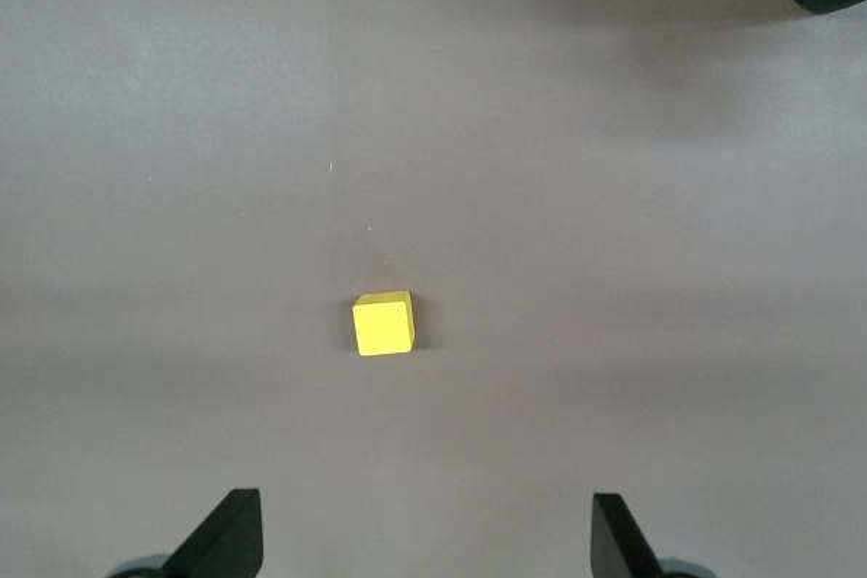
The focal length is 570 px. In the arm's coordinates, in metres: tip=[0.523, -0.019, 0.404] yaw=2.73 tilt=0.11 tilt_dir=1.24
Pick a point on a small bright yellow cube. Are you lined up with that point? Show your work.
Small bright yellow cube: at (383, 315)
Going straight down, the gripper lands at: (450, 272)
Gap right in the image ≈ -0.061 m
Gap up in the image ≈ -0.030 m
Image right, in the arm's axes = (cos(yaw), sin(yaw)) = (cos(2.73), sin(2.73)) = (-0.916, 0.400)
Image up, in the arm's axes = (-sin(yaw), cos(yaw)) = (-0.400, -0.916)
Move = gap right × image right + gap up × image up = -0.061 × (-0.916, 0.400) + (-0.030) × (-0.400, -0.916) = (0.068, 0.003) m
New position = tip + move = (0.523, -0.019) + (0.068, 0.003) = (0.591, -0.016) m
Length of the move = √(0.068² + 0.003²) = 0.068 m
Lined up (within 0.02 m)? 0.068 ≥ 0.02, so no
